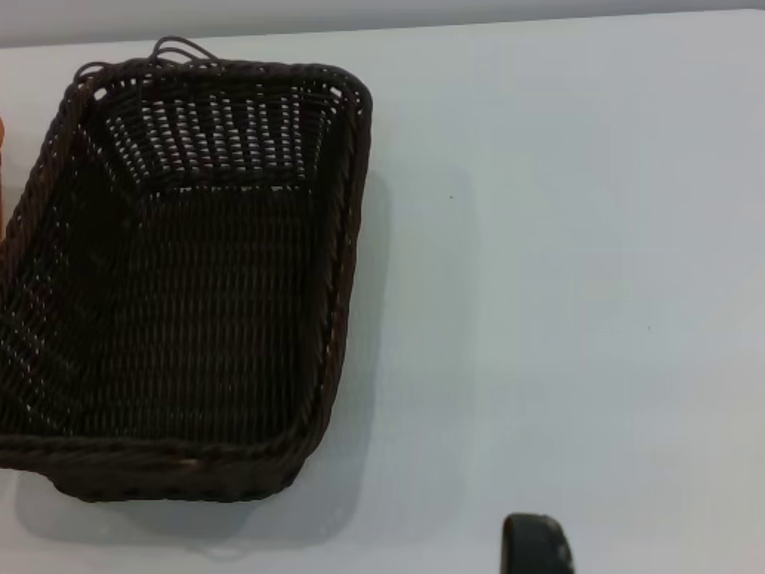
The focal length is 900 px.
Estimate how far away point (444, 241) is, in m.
0.615
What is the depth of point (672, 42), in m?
0.714
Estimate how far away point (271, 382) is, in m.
0.561
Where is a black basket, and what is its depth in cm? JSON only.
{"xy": [167, 278], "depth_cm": 61.1}
